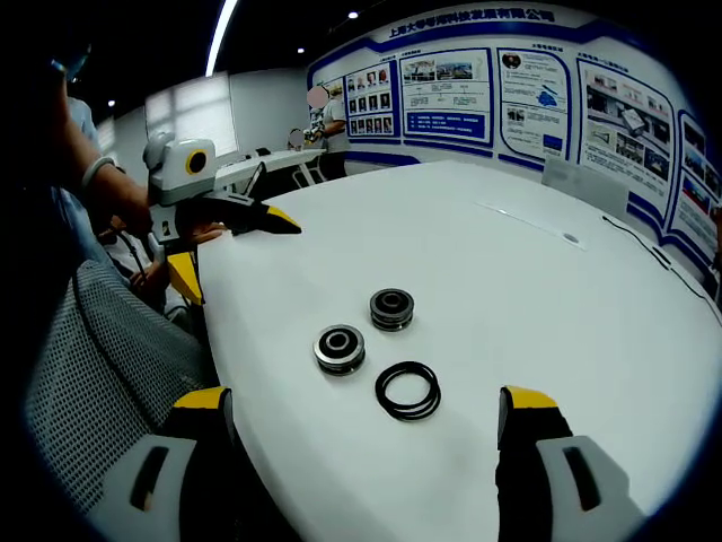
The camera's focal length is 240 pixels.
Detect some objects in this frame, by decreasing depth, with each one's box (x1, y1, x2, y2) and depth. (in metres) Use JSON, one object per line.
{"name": "blue white wall poster", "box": [323, 78, 346, 102], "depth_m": 2.805}
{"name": "blue white wall poster", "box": [345, 62, 395, 138], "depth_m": 2.438}
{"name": "blue white wall poster", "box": [400, 49, 493, 145], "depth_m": 1.744}
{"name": "metal bearing", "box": [370, 288, 414, 331], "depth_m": 0.210}
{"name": "metal bearing", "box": [314, 324, 366, 376], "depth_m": 0.175}
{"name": "black rubber ring", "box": [375, 361, 441, 421], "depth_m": 0.148}

